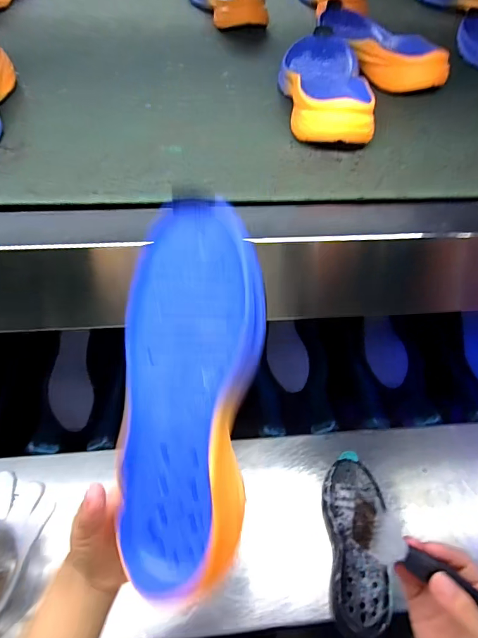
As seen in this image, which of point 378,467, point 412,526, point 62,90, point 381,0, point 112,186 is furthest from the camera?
point 381,0

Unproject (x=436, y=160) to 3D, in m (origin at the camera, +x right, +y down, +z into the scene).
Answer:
(0.192, -0.152, 0.370)

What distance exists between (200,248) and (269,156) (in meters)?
0.169

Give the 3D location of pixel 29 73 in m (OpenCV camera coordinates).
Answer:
(-0.248, -0.292, 0.487)

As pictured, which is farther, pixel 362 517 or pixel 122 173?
pixel 122 173

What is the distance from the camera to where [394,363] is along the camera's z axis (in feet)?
2.451

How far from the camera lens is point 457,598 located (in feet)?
0.887

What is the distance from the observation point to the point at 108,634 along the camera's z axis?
1.878ft

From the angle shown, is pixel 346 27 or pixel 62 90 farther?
pixel 346 27

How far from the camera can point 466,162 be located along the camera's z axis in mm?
367

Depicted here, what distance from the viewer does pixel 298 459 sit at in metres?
0.621

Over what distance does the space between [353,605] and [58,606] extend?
36.1 centimetres

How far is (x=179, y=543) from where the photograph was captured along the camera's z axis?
10.11 inches

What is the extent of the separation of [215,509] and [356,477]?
1.327 ft

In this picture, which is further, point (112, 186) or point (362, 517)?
point (112, 186)

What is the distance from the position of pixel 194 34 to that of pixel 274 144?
0.345 metres

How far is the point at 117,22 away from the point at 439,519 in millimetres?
887

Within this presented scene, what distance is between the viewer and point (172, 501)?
26.2 cm

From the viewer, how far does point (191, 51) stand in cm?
55.8

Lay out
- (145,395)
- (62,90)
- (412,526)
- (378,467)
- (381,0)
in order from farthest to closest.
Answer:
1. (381,0)
2. (378,467)
3. (412,526)
4. (62,90)
5. (145,395)

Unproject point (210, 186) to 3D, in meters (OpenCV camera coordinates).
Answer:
(-0.024, -0.113, 0.341)

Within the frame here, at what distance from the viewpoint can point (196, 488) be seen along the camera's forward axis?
0.253 meters

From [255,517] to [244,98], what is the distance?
561 millimetres
